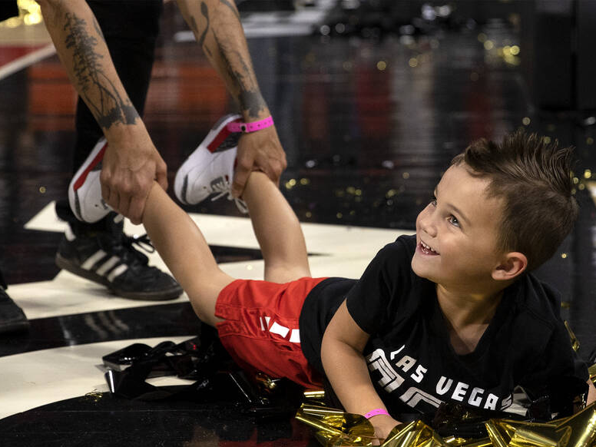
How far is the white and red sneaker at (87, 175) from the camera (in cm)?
434.8
